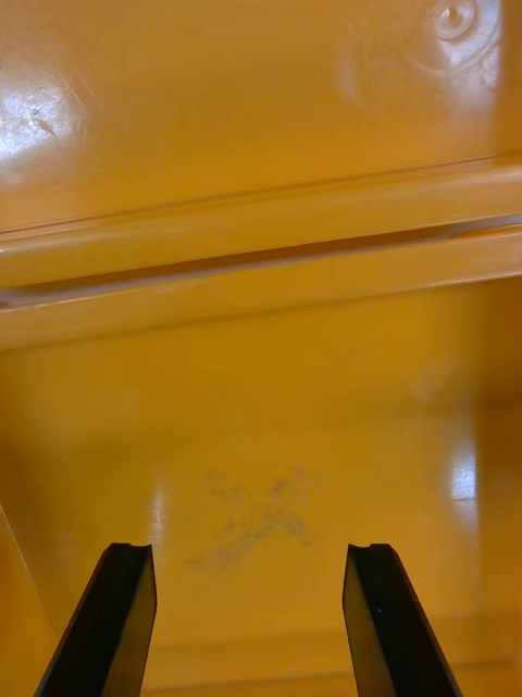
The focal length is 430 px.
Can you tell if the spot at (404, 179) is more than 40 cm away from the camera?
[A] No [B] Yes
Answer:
[A] No
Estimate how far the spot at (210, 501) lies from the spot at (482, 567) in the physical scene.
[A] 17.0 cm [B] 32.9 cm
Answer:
[A] 17.0 cm
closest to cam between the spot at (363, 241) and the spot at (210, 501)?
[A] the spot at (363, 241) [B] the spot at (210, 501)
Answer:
[A] the spot at (363, 241)
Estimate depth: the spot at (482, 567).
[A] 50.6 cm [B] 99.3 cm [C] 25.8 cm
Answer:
[C] 25.8 cm
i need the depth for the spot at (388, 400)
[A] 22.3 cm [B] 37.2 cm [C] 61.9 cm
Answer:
[A] 22.3 cm
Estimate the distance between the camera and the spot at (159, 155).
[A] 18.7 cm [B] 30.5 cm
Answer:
[A] 18.7 cm
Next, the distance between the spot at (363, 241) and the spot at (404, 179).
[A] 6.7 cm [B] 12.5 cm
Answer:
[A] 6.7 cm
